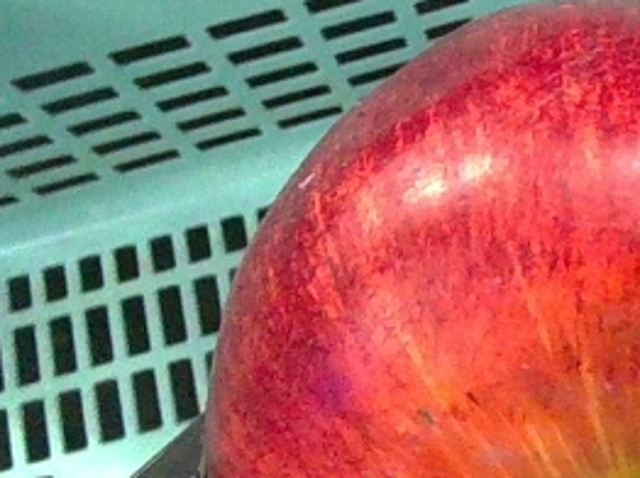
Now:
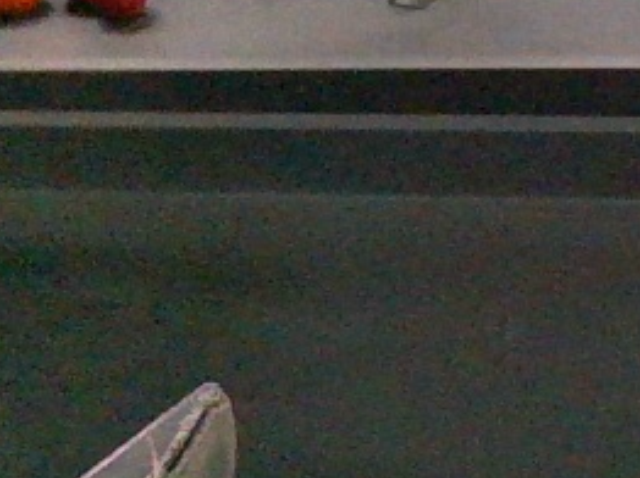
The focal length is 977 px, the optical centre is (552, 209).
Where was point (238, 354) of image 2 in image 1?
hidden
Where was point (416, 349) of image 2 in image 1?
out of view
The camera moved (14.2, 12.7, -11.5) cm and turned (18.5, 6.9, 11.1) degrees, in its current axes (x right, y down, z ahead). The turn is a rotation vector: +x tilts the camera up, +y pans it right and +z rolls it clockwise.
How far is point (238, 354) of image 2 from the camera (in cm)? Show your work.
In image 1: hidden, so can't triangulate
Depth ≈ 70.4 cm
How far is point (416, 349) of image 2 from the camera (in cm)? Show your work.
In image 1: out of view, so can't triangulate
Depth ≈ 70.7 cm
